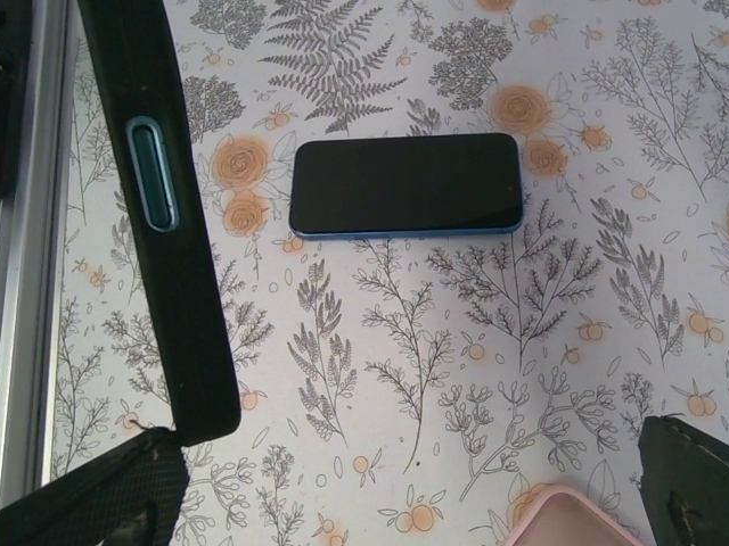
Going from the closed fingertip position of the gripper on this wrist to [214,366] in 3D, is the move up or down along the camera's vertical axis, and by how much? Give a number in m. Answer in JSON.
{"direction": "up", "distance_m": 0.017}

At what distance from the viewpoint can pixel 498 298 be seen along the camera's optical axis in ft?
0.942

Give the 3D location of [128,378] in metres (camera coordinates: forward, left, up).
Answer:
(0.300, 0.139, -0.063)

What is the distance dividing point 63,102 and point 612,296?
40.8cm

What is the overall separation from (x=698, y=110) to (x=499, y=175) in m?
0.151

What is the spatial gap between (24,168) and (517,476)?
379mm

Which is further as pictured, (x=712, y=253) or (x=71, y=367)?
(x=71, y=367)

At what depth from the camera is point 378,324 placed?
291 mm

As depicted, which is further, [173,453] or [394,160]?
[394,160]

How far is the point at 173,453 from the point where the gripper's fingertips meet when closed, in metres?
0.046

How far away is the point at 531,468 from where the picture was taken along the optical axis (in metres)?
0.253

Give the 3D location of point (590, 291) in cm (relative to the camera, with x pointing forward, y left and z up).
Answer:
(28.1, -13.5, -1.1)

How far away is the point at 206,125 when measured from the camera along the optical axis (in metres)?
0.359

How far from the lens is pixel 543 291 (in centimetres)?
28.5

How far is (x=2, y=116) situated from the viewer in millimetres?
367

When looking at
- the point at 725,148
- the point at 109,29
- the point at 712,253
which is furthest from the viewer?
the point at 725,148

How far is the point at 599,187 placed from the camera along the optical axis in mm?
303

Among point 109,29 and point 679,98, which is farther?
point 679,98

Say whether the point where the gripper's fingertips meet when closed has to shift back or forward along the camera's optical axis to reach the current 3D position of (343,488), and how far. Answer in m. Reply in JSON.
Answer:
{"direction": "forward", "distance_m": 0.168}

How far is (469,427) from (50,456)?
23.8cm

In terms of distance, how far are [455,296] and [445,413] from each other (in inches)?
2.71

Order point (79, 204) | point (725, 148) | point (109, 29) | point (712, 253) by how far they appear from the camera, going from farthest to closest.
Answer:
1. point (79, 204)
2. point (725, 148)
3. point (712, 253)
4. point (109, 29)

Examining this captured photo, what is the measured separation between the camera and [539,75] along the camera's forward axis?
0.339m

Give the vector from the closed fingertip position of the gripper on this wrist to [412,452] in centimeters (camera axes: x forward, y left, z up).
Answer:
(17.0, -1.7, -6.3)

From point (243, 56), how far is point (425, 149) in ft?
0.542

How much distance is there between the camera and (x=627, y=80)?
328 millimetres

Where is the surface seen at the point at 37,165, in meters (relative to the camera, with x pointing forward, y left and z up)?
(0.358, 0.226, 0.075)
